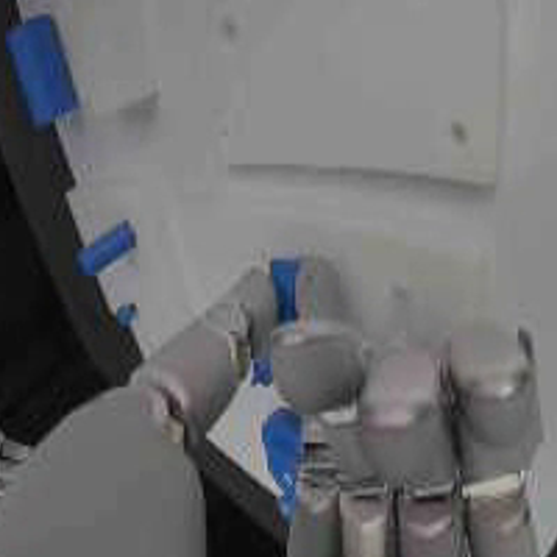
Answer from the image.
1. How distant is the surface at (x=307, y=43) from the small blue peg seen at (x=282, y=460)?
17.2 cm
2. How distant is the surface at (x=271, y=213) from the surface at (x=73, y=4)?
13.6 cm
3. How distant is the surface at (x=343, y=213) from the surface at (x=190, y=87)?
8.0 cm
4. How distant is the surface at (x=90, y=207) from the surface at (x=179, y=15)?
16.8 cm
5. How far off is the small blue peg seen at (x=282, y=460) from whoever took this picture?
20.8 cm
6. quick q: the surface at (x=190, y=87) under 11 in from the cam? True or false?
True
